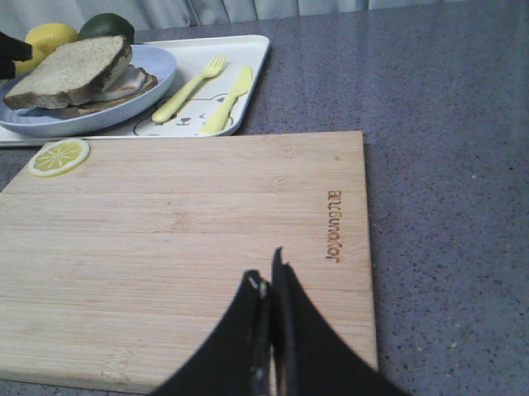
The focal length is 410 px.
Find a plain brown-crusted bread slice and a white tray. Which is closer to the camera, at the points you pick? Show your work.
Plain brown-crusted bread slice: at (81, 68), depth ≈ 44.9 cm
White tray: at (243, 49), depth ≈ 58.5 cm
Comparison: 44.9 < 58.5
Answer: plain brown-crusted bread slice
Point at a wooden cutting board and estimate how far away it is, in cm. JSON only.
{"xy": [127, 249], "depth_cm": 29.8}
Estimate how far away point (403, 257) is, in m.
0.278
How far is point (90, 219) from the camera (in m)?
0.329
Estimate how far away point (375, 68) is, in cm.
49.6
